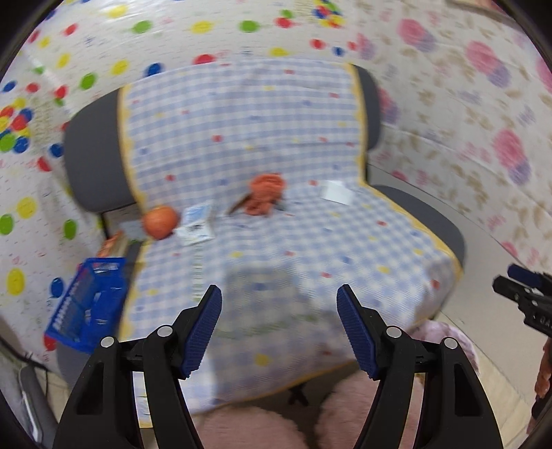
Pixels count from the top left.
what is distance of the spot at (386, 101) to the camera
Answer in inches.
approx. 23.3 in

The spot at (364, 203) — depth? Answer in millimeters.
approx. 465 mm

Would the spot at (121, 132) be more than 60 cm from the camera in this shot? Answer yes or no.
no

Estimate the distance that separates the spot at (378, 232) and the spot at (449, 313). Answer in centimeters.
approx. 66.7 cm

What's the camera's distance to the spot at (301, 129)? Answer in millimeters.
approx. 450 mm

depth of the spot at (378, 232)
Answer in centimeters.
approx. 37.3 cm

